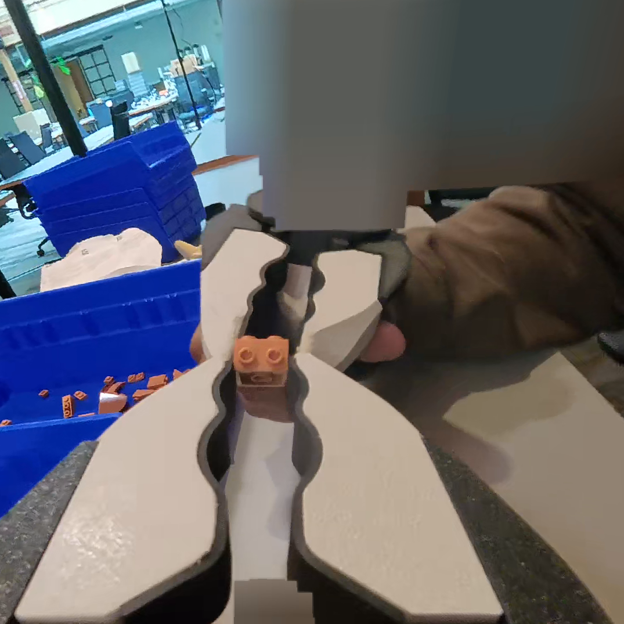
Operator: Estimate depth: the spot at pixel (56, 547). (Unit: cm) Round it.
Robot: 6 cm.
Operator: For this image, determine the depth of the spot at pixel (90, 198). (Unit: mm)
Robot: 961 mm.
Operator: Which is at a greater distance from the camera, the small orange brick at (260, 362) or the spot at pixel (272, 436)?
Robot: The spot at pixel (272, 436).
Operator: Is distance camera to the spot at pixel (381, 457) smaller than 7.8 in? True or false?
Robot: True.
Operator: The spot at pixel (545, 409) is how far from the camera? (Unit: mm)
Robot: 321 mm.
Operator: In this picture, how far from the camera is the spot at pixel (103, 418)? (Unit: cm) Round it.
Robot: 23 cm.
